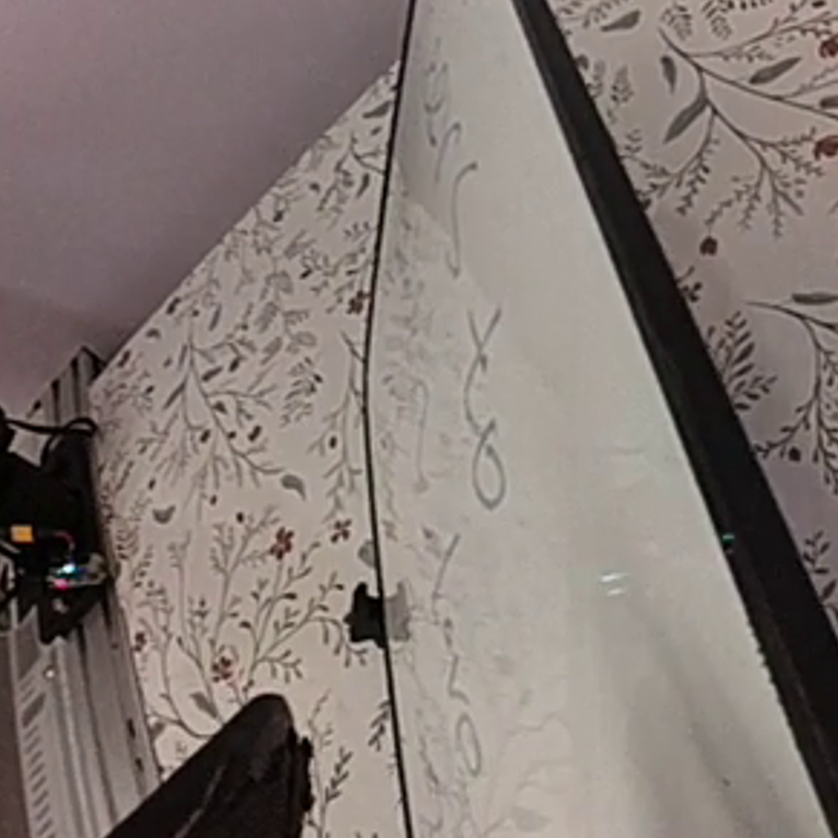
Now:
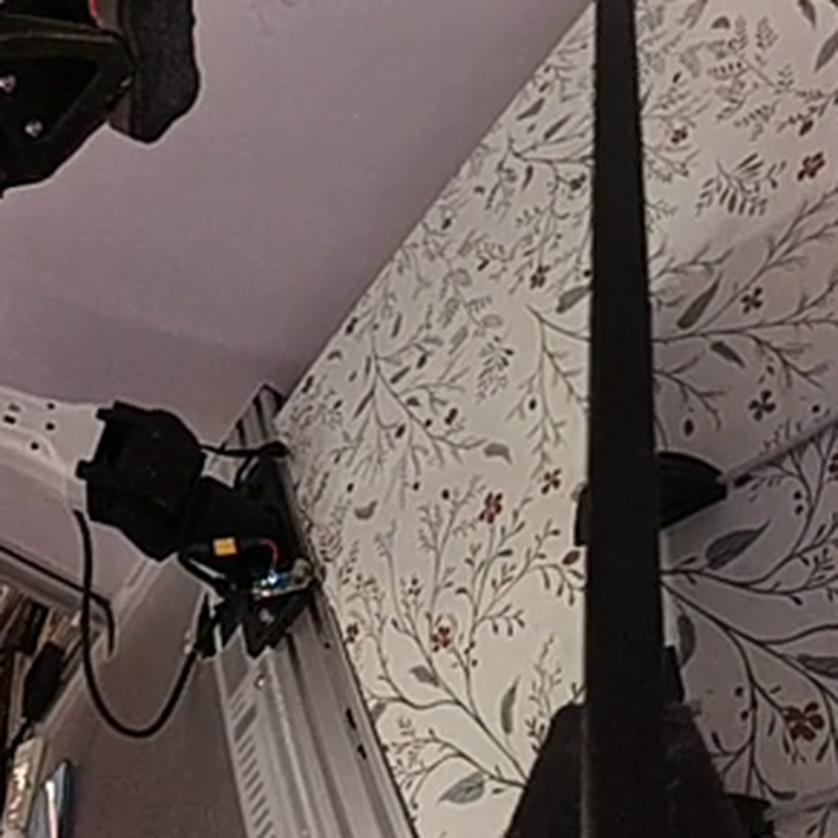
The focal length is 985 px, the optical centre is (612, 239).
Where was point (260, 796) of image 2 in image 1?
[43, 789]
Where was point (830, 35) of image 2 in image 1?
[687, 106]
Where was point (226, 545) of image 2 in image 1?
[23, 533]
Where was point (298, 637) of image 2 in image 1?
[88, 632]
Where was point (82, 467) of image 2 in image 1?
out of view
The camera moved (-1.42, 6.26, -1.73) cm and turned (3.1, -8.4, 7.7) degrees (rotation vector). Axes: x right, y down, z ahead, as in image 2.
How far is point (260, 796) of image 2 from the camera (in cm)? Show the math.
Match in image 1: (43, 789)
Lens distortion: too large to triangulate
Estimated depth ≈ 50.9 cm
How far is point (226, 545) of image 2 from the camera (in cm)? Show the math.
Match in image 1: (23, 533)
Lens distortion: too large to triangulate
Estimated depth ≈ 60.0 cm
